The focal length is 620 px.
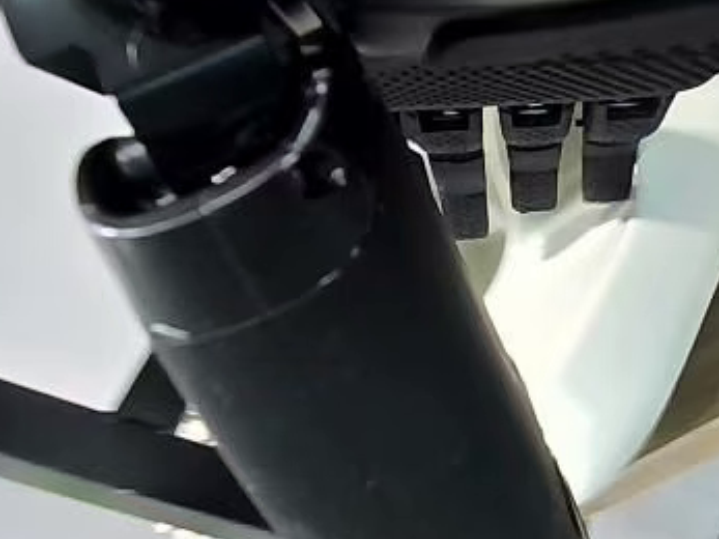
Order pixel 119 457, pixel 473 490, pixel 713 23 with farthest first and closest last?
pixel 119 457 → pixel 473 490 → pixel 713 23

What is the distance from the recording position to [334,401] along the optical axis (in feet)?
0.22

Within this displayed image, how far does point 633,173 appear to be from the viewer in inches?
6.04

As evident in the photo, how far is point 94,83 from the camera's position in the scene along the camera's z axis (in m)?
0.06

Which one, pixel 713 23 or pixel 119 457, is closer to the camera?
pixel 713 23

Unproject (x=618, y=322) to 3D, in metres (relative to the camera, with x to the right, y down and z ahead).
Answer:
(0.072, 0.015, 0.166)

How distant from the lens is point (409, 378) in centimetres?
6.9

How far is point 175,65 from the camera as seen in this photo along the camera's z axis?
0.192ft

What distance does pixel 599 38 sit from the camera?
60 mm

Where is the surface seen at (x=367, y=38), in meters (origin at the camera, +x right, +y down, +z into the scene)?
(0.001, -0.023, 0.062)

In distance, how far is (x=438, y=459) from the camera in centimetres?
7.4

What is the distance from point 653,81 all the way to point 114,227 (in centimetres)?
6.1

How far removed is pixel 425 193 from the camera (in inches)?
2.73

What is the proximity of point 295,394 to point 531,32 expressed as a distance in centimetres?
4.4

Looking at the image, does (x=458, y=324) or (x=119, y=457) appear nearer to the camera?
(x=458, y=324)

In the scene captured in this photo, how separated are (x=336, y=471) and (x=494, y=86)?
0.05m
